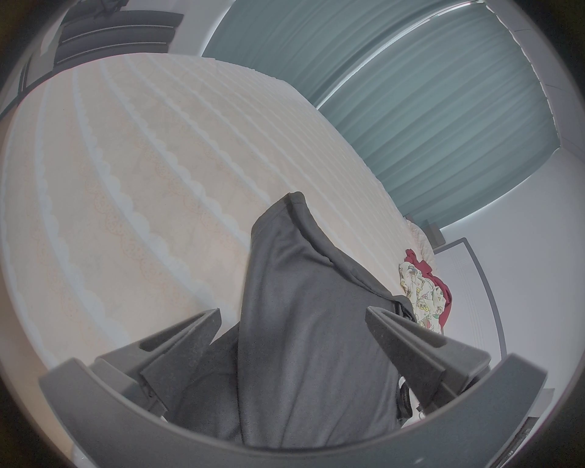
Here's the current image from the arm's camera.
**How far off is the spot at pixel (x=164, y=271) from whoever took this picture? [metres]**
Approx. 0.113 m

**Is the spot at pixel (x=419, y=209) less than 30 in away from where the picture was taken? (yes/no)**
No

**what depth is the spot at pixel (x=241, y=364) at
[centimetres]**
Approx. 11.1 cm

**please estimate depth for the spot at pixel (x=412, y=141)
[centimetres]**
Approx. 103.9 cm

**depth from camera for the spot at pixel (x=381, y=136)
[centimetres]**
Approx. 113.6 cm

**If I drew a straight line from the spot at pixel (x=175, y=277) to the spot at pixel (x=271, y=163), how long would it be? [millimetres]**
Approx. 247 mm

